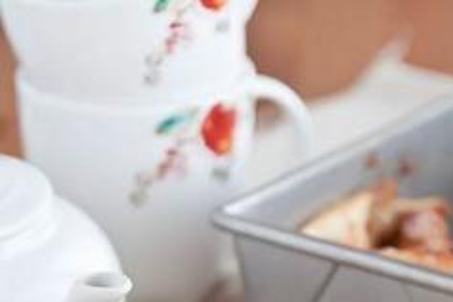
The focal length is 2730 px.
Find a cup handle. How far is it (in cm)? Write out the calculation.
Location: (287, 106)
Edges: (257, 73), (312, 150)
Apparent size = √((312 − 257)² + (150 − 73)²) = 95 px
Real size ≈ 3.8 cm
Depth = focal length × real size / apparent size = 2730 × 3.8 / 95 = 109.2 cm
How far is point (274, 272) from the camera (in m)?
1.01
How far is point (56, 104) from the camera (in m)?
1.05
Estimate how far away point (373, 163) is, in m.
1.11
